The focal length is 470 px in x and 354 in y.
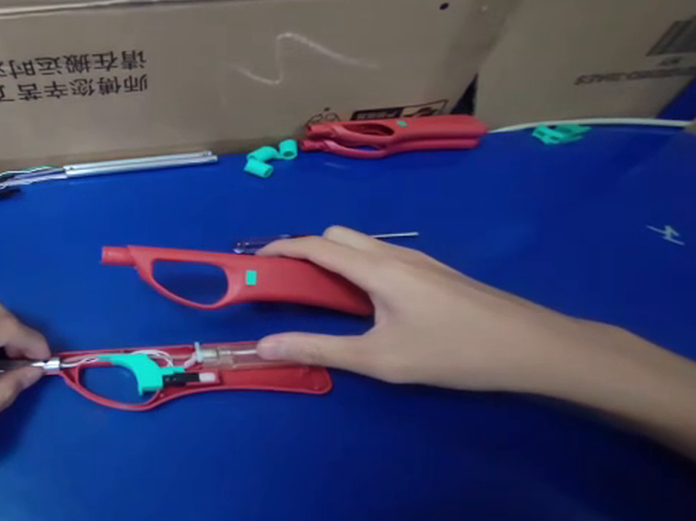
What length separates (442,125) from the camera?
453 mm

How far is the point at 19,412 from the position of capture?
7.76 inches

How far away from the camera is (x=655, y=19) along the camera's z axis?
1.574 feet

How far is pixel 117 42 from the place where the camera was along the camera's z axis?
0.27 metres

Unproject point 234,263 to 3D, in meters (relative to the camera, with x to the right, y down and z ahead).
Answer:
(-0.056, 0.004, 0.246)

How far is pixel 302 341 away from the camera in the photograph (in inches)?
9.71

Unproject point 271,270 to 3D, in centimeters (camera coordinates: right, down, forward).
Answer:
(-3.7, 0.8, 25.3)

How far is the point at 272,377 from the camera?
253 millimetres

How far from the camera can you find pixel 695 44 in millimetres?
528

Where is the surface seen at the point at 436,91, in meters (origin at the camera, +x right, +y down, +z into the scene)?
(0.074, -0.192, 0.446)

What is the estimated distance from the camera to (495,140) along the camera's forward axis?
521 mm

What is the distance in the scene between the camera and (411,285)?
0.24m
